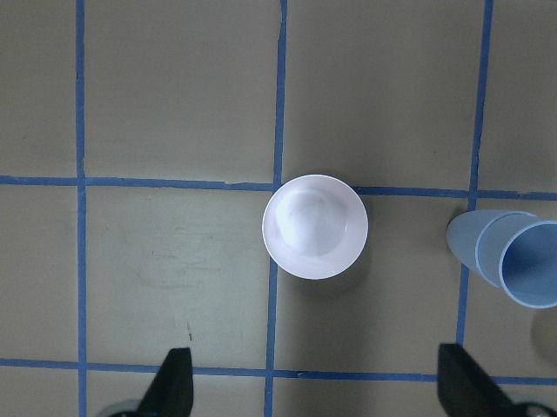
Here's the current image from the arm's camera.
From where the picture was taken, the spot at (285, 37) is about 18.9 in away.
Relative to the camera, the spot at (228, 195) sits at a depth of 19.6 in.
In camera coordinates, the spot at (231, 211) has a depth of 19.7 in.
From where the picture was taken, the spot at (503, 376) is about 20.3 in away.
The segment joining the spot at (77, 81) and the spot at (503, 376) has a length of 25.6 in.
The camera sees the spot at (227, 392) at a depth of 20.5 in.
The depth of the spot at (77, 81) is 19.2 in.
From where the picture was taken, the spot at (182, 140) is about 19.4 in away.
